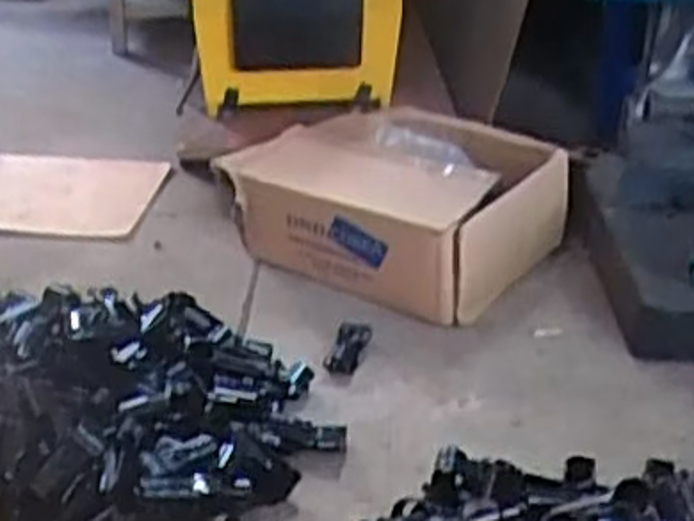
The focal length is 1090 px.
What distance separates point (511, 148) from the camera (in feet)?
5.464

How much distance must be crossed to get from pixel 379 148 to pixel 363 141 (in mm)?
39

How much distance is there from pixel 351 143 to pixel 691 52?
519 millimetres

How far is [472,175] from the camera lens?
1404mm

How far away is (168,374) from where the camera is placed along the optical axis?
1.164 meters

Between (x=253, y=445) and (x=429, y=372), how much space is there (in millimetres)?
254

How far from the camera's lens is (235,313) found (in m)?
1.504

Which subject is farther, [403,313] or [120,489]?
[403,313]

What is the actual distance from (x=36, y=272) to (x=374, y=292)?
0.601m

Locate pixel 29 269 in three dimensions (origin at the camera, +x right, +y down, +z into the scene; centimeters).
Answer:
(-49.4, 1.4, 166.9)

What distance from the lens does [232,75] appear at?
1.942m

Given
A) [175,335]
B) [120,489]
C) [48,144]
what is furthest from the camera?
[48,144]

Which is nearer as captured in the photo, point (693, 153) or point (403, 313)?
point (403, 313)

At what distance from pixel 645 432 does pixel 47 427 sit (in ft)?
2.009

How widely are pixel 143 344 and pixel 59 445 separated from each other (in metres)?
0.186

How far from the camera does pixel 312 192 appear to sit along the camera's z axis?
4.583 feet

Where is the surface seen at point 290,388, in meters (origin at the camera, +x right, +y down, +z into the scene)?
(-0.062, 0.140, 1.198)

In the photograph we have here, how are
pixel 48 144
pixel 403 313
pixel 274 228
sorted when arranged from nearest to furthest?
pixel 403 313
pixel 274 228
pixel 48 144

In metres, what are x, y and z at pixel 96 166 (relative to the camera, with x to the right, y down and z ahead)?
(-0.436, -0.165, 1.885)

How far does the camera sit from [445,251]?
131.6cm

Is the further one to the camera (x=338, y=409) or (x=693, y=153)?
(x=693, y=153)

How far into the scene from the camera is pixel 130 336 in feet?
3.883

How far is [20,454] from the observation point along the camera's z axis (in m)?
1.007
